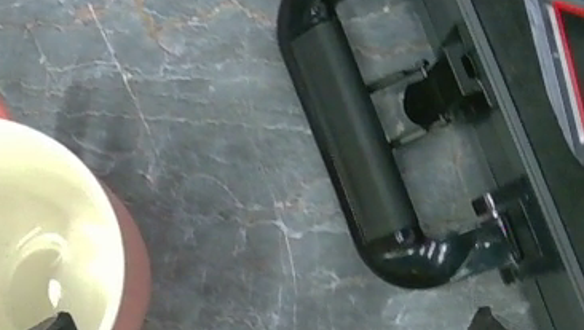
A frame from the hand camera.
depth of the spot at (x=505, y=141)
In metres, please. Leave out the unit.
0.252
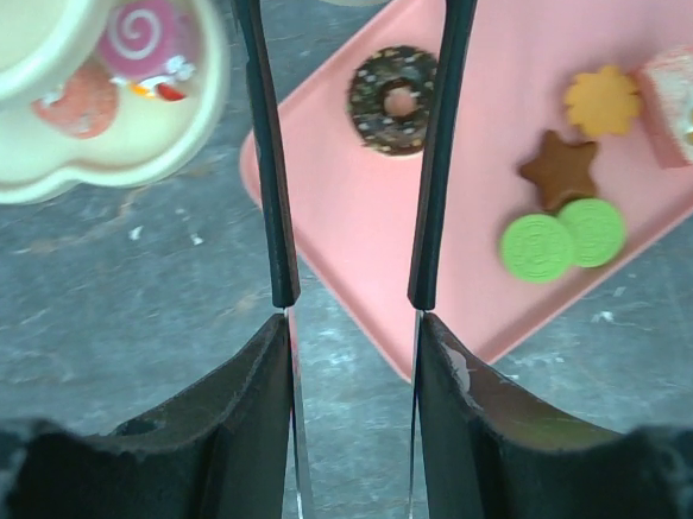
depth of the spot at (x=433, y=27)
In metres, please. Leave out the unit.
0.329
